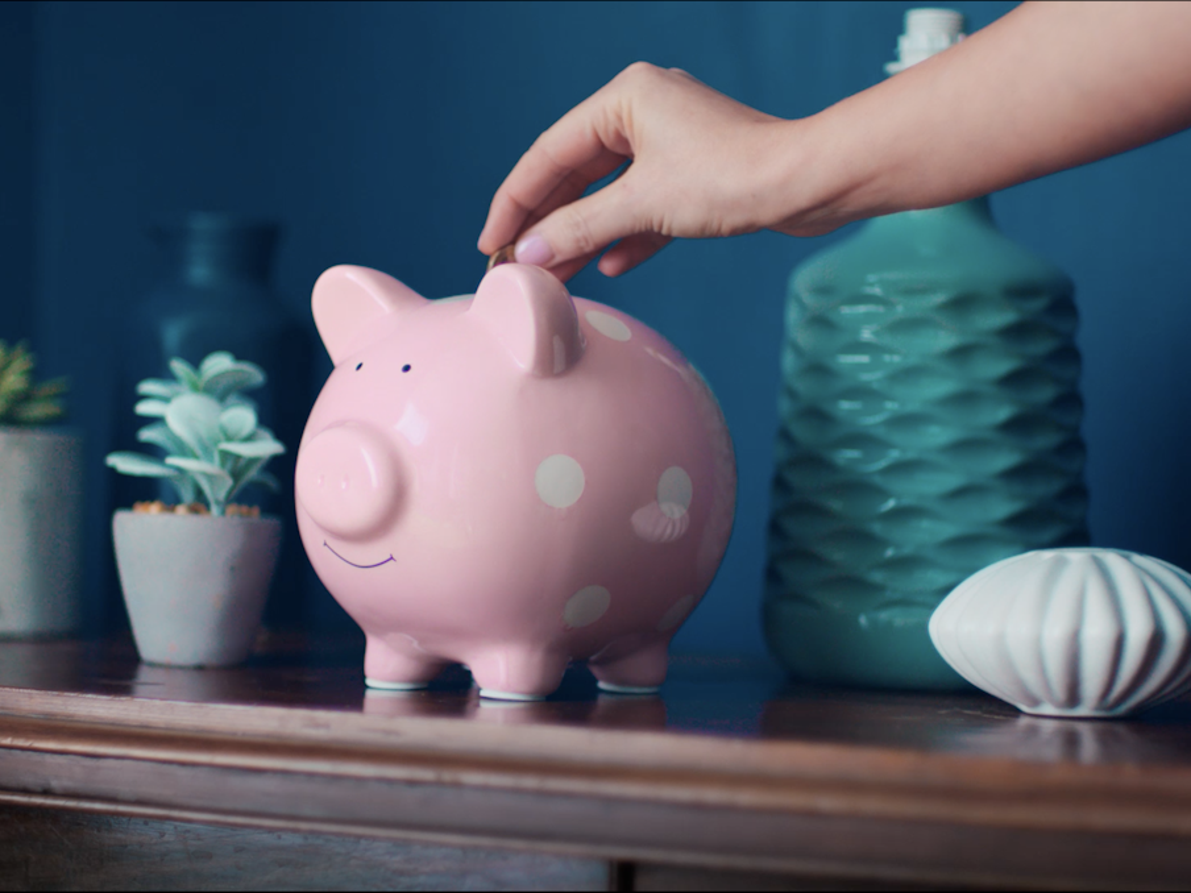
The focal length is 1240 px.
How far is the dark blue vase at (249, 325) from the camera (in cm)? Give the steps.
Edge pixels: (165, 217), (293, 614)
Real span ≈ 37.7 cm
Apparent span = √((293 − 165)² + (614 − 217)²) = 417 px
Depth = focal length × real span ÷ apparent span = 1240 × 37.7 ÷ 417 = 112.1 cm
